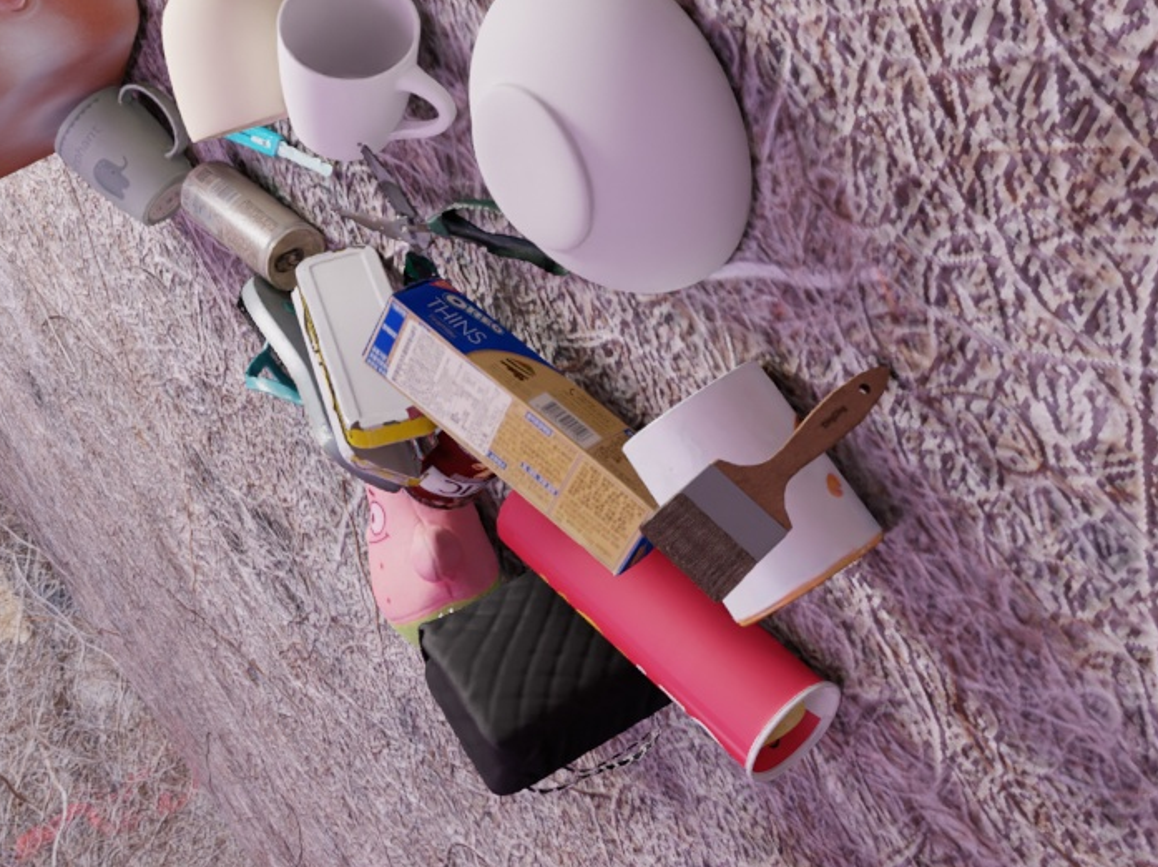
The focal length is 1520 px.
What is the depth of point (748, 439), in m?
0.706
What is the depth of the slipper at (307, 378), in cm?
108.2
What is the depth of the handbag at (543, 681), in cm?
98.4
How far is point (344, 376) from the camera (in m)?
0.981
